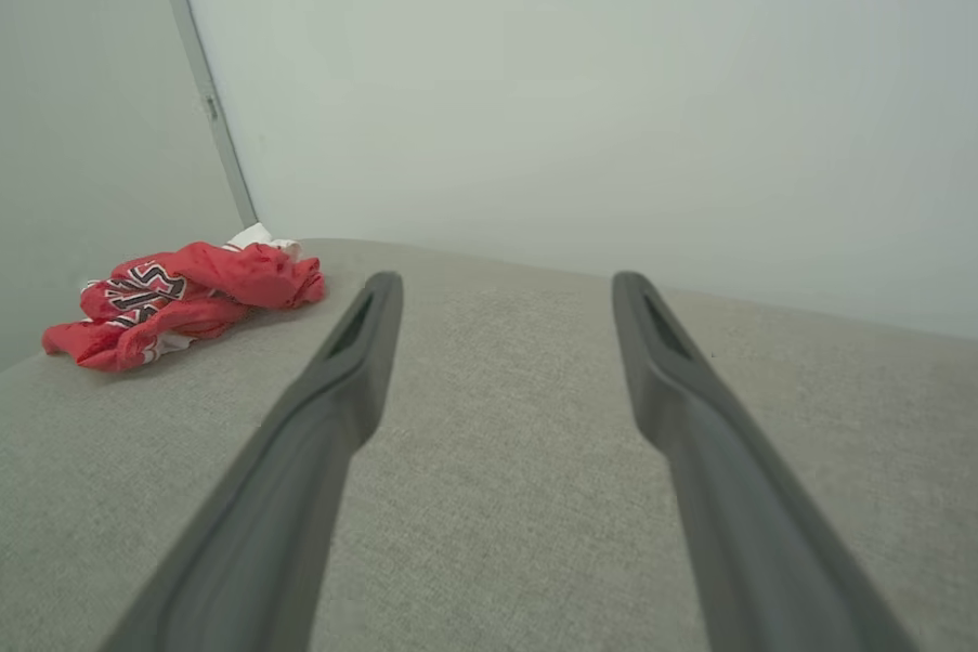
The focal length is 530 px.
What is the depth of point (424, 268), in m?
0.55
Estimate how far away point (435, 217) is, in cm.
79.9
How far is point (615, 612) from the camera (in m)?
0.21
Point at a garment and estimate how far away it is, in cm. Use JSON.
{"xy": [173, 296], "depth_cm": 41.8}
